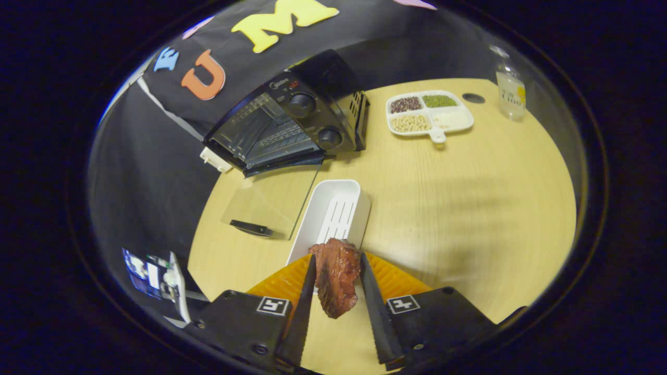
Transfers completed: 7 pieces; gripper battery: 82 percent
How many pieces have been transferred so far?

So far, 7 pieces have been transferred.

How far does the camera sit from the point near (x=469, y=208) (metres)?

0.15

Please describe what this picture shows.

A gripper holds a reddish-brown piece of what looks like meat above a light wooden table that bears a black toaster oven, a white slotted container, a divided dish and a clear bottle.

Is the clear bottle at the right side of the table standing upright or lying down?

The clear bottle is standing upright.

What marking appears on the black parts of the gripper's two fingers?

Black-and-white square markers

